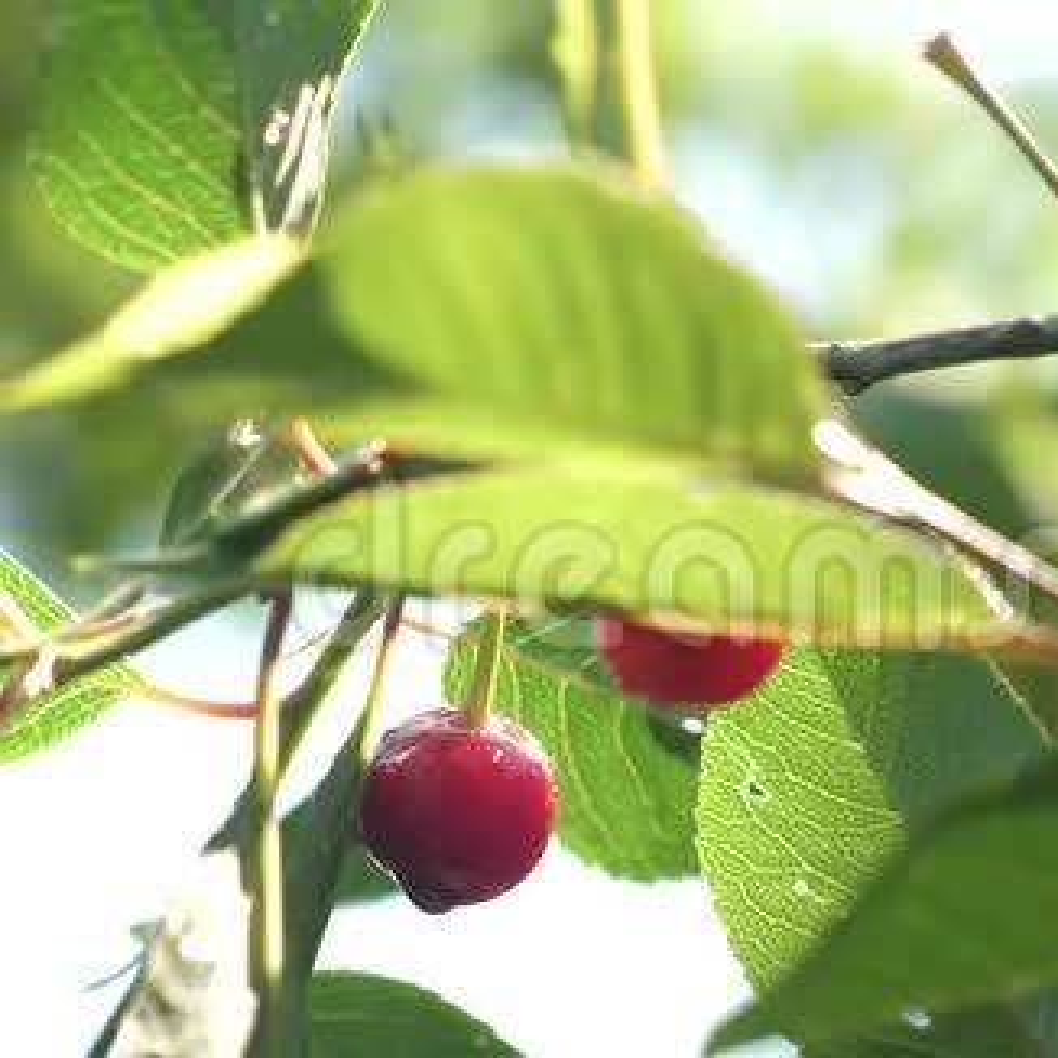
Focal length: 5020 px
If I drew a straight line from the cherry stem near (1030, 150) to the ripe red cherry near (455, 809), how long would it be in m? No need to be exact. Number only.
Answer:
0.08
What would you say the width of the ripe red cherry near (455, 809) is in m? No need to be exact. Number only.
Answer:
0.02
